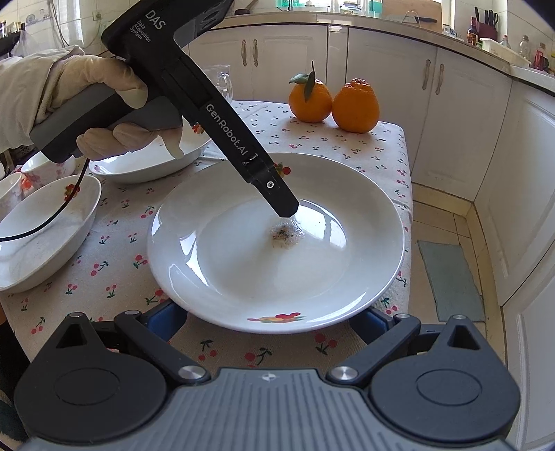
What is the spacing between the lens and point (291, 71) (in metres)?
1.018

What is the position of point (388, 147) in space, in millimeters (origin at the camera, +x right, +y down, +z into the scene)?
(185, -140, 351)

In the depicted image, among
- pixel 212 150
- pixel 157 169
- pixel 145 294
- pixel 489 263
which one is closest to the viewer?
pixel 145 294

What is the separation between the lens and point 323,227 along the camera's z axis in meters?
0.187

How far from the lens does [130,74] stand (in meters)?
0.121

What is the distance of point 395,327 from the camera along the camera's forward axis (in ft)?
0.257

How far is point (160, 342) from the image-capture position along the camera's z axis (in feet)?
0.223

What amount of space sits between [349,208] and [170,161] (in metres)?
0.187

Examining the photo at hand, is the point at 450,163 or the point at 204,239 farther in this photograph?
the point at 450,163

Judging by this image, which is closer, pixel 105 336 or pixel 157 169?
pixel 105 336

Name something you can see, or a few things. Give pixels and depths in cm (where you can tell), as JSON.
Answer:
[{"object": "small white cup", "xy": [45, 166]}, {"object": "grey-green mat", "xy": [450, 277], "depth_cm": 81.6}, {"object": "clear glass mug", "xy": [221, 83]}]

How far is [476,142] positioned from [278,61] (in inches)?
39.05

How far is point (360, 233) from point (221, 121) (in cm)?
11.6

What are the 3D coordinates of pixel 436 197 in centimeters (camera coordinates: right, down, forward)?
(84.5, -20.8, 109.7)

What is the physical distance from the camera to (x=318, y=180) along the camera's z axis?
0.210 metres

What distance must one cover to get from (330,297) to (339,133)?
1.089 feet

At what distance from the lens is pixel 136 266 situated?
0.621 feet

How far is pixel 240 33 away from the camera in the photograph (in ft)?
3.125
